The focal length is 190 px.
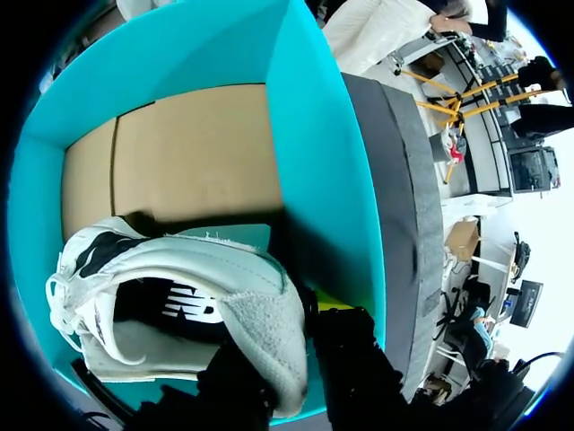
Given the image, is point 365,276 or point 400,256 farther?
point 400,256

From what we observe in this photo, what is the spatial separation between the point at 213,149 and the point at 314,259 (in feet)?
0.496

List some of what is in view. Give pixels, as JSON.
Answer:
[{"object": "white leather trainer", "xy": [179, 269]}]

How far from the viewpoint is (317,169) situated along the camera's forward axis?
0.358ft

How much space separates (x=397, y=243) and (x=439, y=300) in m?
0.225

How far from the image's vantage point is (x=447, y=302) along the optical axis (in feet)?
4.441

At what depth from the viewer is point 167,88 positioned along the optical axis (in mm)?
134

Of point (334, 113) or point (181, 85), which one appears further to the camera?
point (181, 85)

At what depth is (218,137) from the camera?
17.6 centimetres

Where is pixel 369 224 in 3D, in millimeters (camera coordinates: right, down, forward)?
(29, 2, 76)

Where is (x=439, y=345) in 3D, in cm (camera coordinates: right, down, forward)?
(183.0, 164.9, 158.0)

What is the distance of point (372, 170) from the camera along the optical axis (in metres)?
0.244

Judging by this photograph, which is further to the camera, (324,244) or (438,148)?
(438,148)

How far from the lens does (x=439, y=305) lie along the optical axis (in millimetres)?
1458

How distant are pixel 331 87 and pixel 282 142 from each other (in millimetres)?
99

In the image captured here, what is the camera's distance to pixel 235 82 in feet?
0.563

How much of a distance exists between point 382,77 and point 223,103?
179.0 cm

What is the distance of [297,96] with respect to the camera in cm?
11.2
